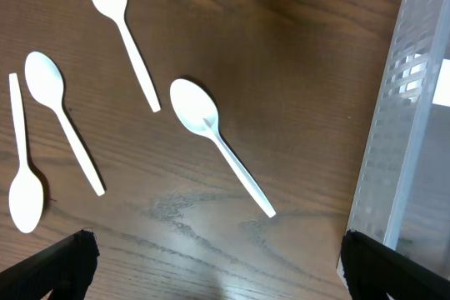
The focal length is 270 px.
Operator: Does aligning the hand with the white plastic spoon at pixel (26, 192) involve moving right? Write 1 for yes and 0 for no.
Robot: 0
Operator: How far should the end effector advance along its axis to be level with the white plastic spoon at pixel (26, 192)? (Unit: cm) A rough figure will do. Number only.
Robot: 16
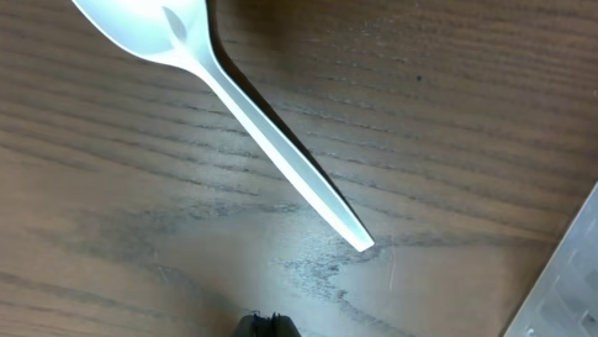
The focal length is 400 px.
Operator: Does aligning the hand with the spoon at pixel (143, 6) involve moving right? Write 1 for yes and 0 for no.
Robot: 0
Operator: How far should the end effector advance along its axis to be level with the spoon at pixel (143, 6)? (Unit: cm) A rough figure will do. Number only.
Robot: 7
